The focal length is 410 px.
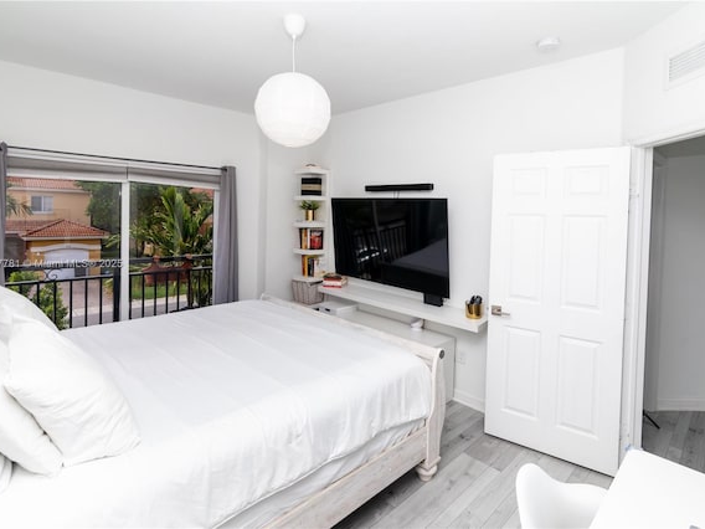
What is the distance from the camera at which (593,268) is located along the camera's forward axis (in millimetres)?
2430

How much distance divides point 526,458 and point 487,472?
1.13ft

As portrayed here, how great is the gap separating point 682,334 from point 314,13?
12.0ft

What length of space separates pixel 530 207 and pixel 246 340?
6.52 ft

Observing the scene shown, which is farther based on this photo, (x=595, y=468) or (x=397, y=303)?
(x=397, y=303)

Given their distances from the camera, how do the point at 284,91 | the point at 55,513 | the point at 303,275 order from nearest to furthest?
the point at 55,513
the point at 284,91
the point at 303,275

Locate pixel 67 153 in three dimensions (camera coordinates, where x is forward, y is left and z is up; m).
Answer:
(3.22, 2.21, 0.86)

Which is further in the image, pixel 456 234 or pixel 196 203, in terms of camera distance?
pixel 196 203

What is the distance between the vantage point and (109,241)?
11.8 ft

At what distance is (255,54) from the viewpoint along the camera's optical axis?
2.70 meters

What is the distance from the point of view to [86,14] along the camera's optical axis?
7.38ft

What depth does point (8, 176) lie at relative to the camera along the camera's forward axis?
3050 mm

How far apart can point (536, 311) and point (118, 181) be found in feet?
11.4

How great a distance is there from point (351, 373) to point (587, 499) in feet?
3.48

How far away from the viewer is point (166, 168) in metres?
3.71

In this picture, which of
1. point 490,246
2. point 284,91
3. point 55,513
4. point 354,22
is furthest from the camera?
point 490,246

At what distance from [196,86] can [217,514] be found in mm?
3157

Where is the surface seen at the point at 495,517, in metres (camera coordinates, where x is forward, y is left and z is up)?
(2.06, -0.73, -1.29)

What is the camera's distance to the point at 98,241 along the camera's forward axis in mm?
3530

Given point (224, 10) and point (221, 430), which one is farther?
point (224, 10)

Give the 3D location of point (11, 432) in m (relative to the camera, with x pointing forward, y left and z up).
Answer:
(1.19, 0.97, -0.48)

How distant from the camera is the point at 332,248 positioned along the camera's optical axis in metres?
4.47

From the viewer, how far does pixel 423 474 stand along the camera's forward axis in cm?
233
